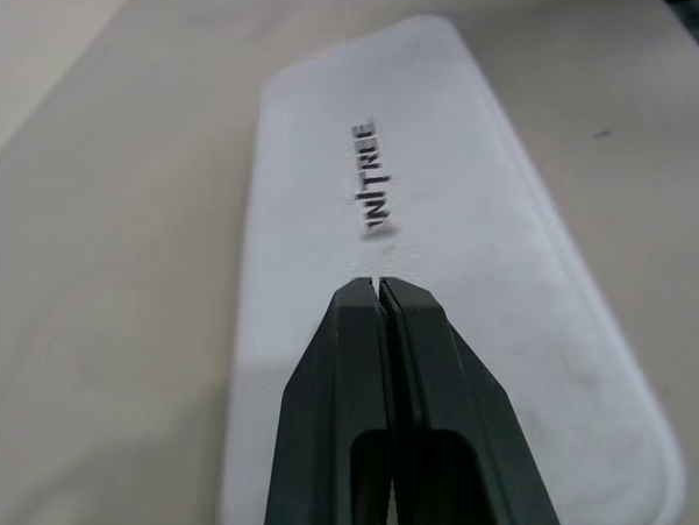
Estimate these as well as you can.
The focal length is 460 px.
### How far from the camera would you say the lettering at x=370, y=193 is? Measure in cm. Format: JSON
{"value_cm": 12.9}

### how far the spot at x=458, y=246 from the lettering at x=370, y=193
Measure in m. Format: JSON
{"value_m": 0.032}

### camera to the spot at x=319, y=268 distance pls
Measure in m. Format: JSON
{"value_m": 0.121}

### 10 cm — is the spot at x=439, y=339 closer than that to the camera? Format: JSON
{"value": true}

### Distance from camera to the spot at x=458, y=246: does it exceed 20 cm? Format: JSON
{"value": false}

